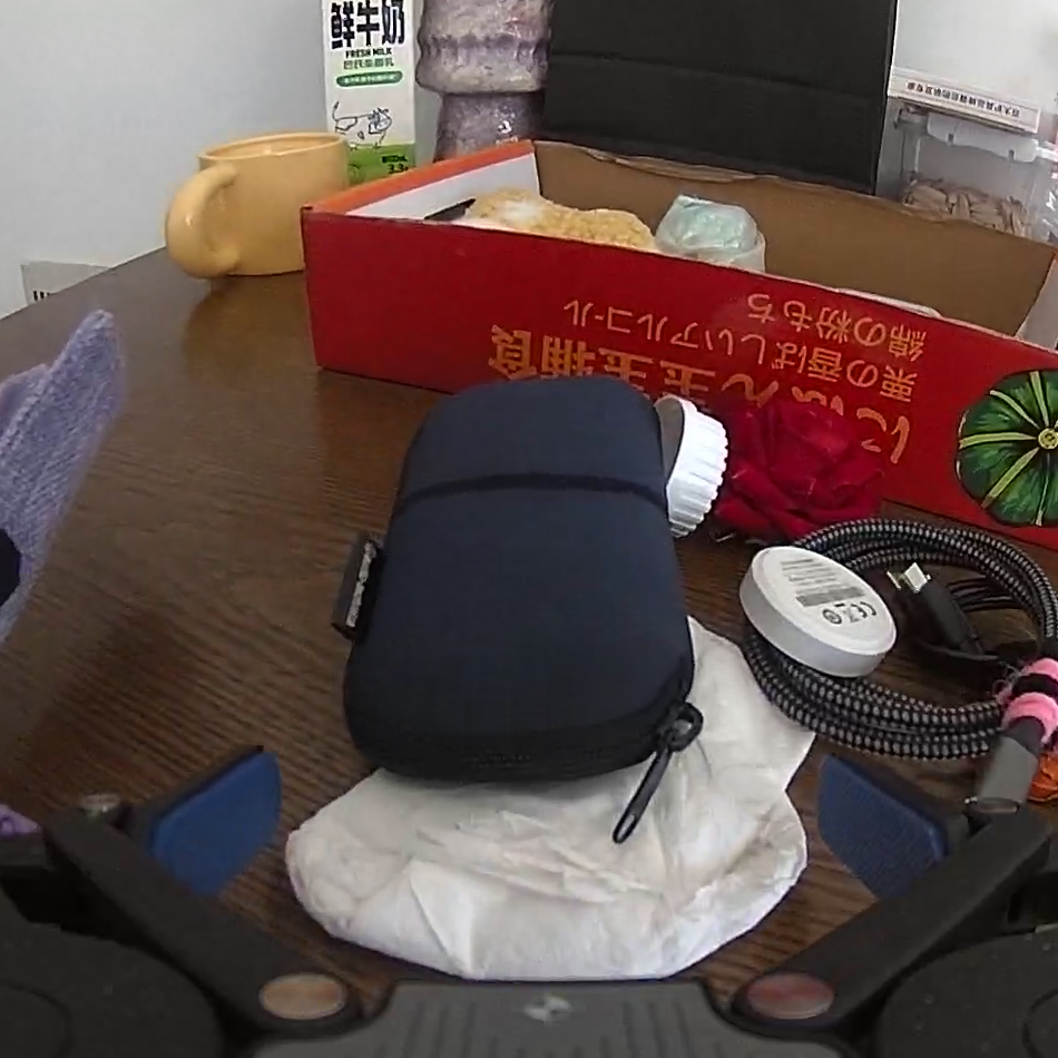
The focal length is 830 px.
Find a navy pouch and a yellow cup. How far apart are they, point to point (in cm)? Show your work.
Navy pouch: at (521, 636), depth ≈ 16.2 cm
Yellow cup: at (236, 214), depth ≈ 43.4 cm
Gap in the image plane ≈ 28.2 cm
Depth gap = 43.4 - 16.2 = 27.2 cm
Straight-line distance = √(gap in the image plane² + depth gap²) = √(28.2² + 27.2²) = 39.2 cm
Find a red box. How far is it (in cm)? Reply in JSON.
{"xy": [1009, 400], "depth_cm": 23.5}
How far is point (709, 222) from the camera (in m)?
0.377
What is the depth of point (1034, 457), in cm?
24.1
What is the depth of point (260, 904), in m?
0.145
